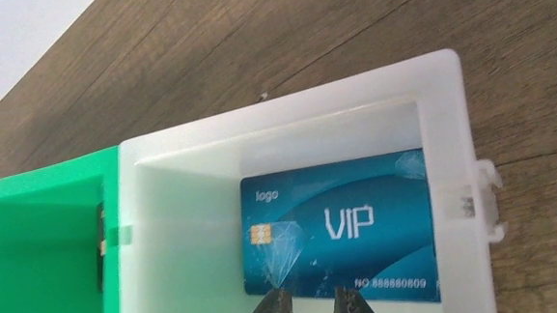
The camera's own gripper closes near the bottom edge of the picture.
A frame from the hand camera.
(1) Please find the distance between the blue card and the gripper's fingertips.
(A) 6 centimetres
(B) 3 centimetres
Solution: A
